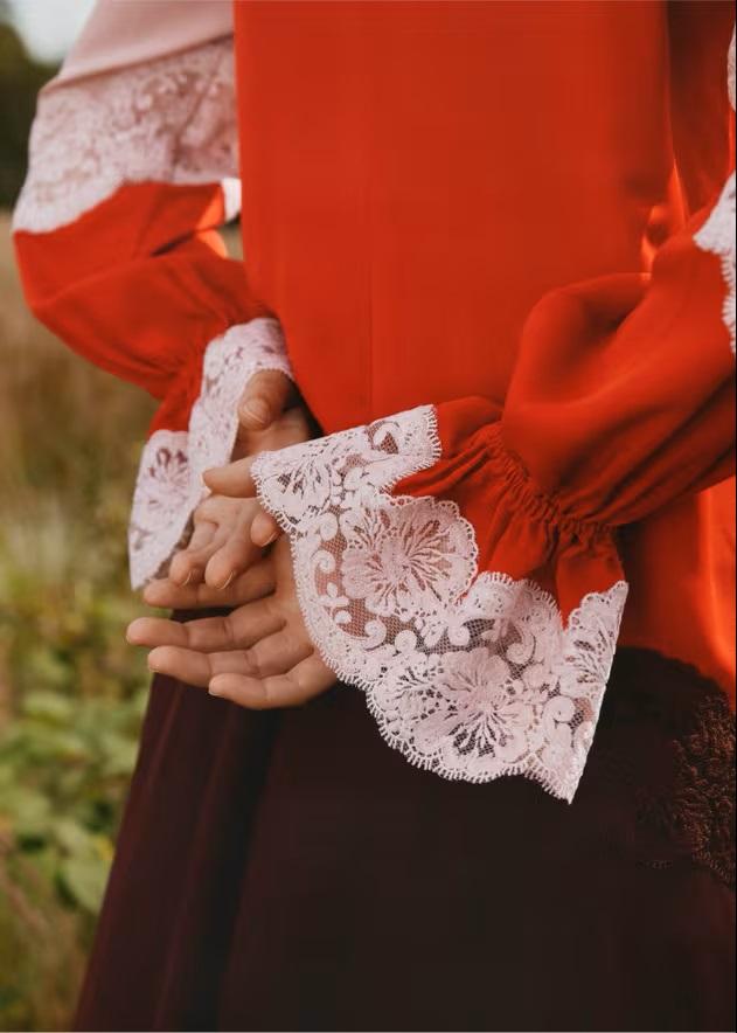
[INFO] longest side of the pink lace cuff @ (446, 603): 8.9 inches
